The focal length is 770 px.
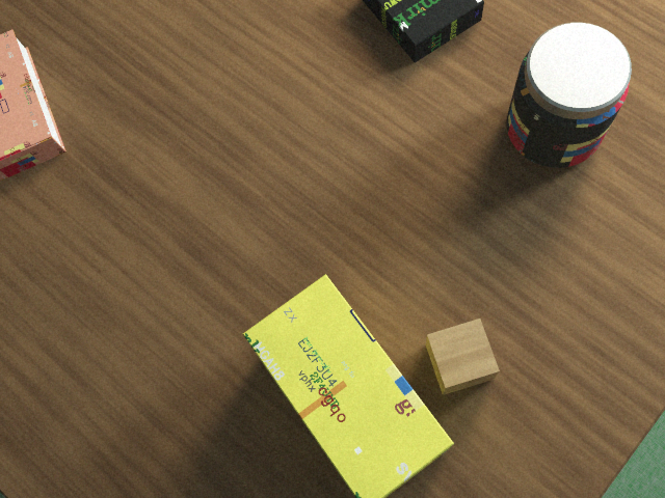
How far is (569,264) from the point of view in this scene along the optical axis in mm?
592

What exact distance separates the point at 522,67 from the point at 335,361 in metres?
0.25

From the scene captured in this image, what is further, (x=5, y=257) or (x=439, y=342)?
(x=5, y=257)

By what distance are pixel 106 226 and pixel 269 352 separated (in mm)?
210

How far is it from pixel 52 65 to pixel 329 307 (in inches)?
14.42

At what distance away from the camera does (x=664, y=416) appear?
1414 millimetres

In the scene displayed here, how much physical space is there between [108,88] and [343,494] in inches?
15.74

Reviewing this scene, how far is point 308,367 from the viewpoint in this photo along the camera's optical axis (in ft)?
1.67

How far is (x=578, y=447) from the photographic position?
551 millimetres

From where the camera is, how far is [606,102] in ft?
1.73

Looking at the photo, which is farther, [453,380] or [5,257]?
[5,257]

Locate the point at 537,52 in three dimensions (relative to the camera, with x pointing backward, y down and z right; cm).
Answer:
(-54.3, -14.0, 14.5)

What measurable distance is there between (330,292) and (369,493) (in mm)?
133

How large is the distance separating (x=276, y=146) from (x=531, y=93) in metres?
0.21

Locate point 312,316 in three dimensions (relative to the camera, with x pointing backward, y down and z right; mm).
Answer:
(-518, 46, -14)

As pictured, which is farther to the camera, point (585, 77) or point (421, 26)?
point (421, 26)

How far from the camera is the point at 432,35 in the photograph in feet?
2.08

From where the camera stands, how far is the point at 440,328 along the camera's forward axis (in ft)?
1.92

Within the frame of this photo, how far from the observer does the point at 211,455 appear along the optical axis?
0.57m

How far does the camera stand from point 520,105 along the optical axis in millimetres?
569

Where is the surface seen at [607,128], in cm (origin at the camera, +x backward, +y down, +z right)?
(-56.8, -9.0, 20.4)
